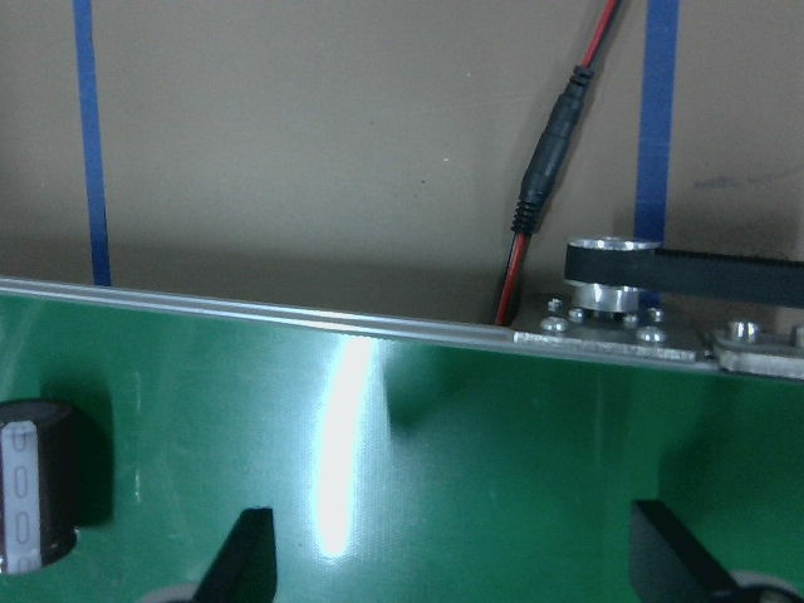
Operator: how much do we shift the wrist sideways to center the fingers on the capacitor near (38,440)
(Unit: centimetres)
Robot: Left: 13.4 cm.
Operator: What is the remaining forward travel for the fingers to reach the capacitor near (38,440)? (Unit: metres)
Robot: Approximately 0.034 m.
